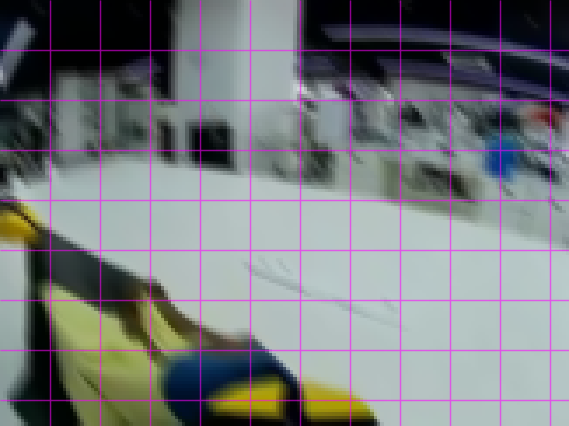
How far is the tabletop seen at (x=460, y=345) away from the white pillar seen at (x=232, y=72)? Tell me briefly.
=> Around 2.84 meters, point to point.
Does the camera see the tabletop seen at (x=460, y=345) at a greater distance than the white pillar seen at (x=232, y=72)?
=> nope
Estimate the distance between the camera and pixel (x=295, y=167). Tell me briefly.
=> About 3.30 meters from the camera.
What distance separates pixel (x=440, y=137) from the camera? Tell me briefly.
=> About 1.99 meters from the camera.
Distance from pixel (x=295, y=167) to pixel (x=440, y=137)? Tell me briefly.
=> Just about 1.64 meters.
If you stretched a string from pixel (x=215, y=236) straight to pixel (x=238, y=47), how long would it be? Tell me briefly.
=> Somewhere around 2.48 meters.
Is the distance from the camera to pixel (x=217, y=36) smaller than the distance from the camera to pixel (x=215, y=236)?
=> nope
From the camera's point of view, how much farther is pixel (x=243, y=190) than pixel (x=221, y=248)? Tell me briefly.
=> About 0.42 meters further away.
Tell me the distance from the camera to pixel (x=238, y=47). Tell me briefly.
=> About 2.56 meters.
